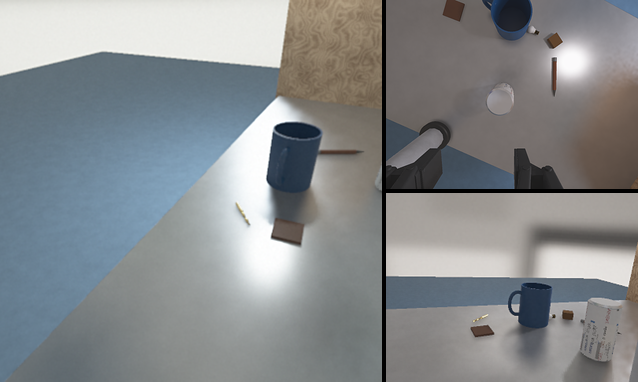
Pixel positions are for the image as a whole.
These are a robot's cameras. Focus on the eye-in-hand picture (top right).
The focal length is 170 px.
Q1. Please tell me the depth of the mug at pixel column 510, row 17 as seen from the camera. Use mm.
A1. 462 millimeters

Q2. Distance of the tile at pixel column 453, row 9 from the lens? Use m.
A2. 0.458 meters

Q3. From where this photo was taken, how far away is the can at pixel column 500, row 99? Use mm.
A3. 381 millimeters

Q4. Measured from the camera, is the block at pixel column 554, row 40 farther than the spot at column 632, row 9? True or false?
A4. false

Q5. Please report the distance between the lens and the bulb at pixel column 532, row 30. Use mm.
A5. 454 millimeters

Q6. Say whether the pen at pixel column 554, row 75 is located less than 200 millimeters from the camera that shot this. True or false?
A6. false

